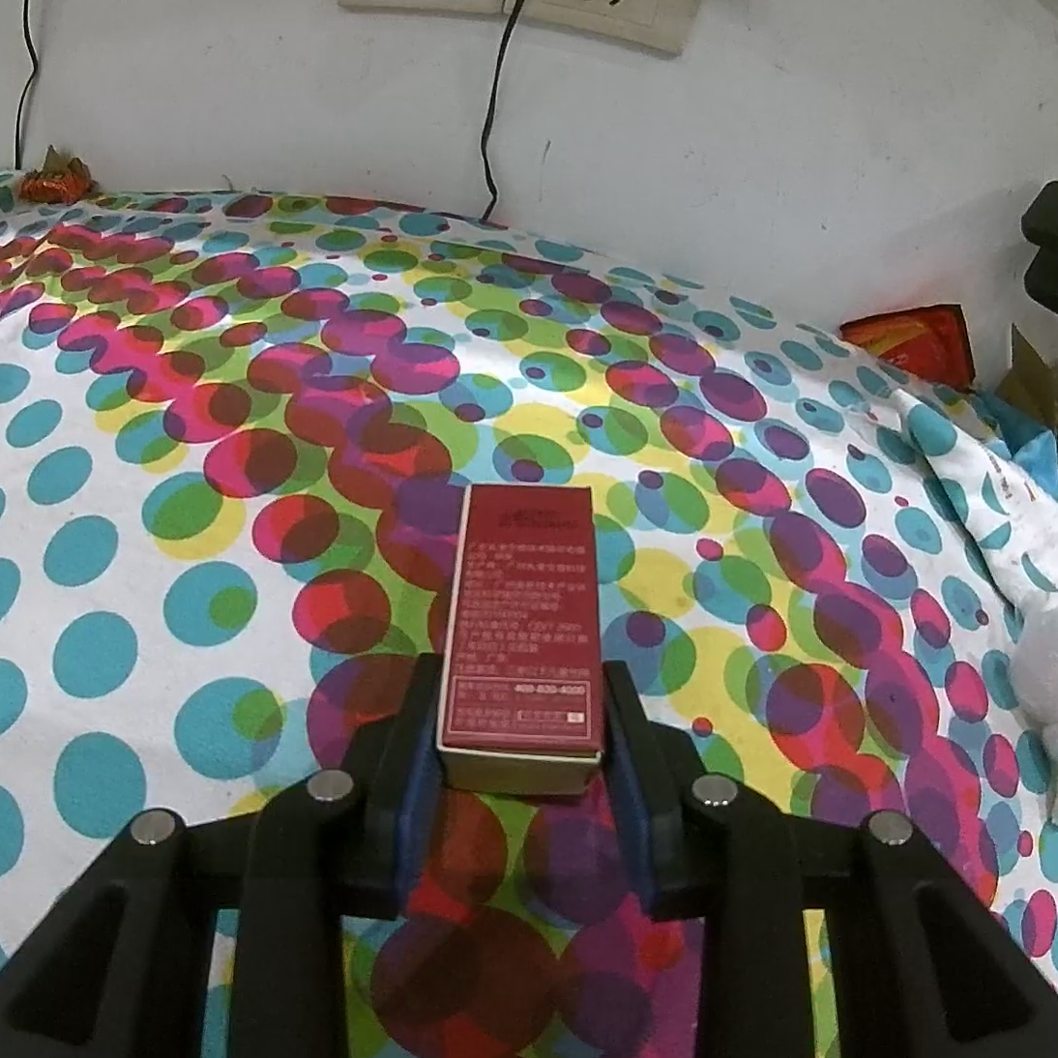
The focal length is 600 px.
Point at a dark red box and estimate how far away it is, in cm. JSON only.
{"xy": [524, 624], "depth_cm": 10.8}
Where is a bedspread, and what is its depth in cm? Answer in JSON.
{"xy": [45, 575], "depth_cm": 12.5}
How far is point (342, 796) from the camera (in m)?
0.073
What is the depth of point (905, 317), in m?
0.264
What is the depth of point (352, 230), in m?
0.268
